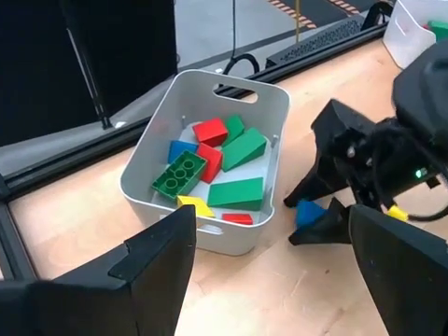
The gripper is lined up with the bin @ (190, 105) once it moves 0.08 m to the left and 0.00 m up.
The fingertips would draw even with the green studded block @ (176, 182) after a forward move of 0.22 m.
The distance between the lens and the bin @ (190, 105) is 0.40 m.
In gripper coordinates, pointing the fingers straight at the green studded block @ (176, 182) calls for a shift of 0.09 m to the left and 0.07 m down.
